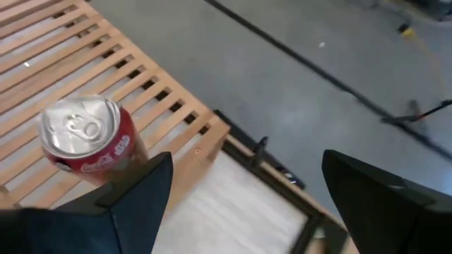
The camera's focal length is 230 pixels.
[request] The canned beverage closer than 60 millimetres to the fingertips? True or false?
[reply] False.
